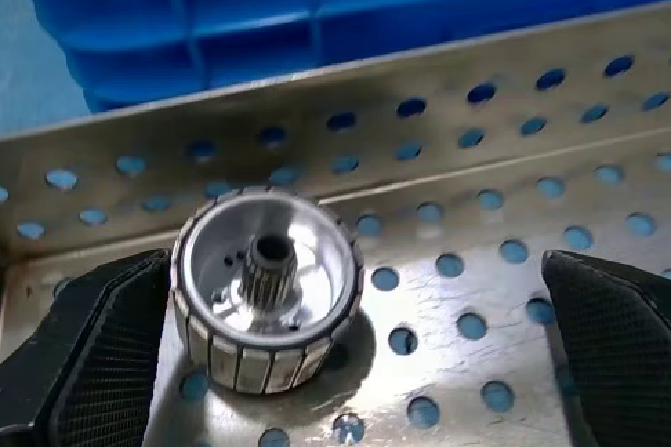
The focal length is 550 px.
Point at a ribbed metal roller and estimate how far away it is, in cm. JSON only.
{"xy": [265, 262], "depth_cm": 8.2}
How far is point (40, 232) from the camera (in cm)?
12.3
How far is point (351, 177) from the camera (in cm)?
12.6
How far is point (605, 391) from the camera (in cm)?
8.1
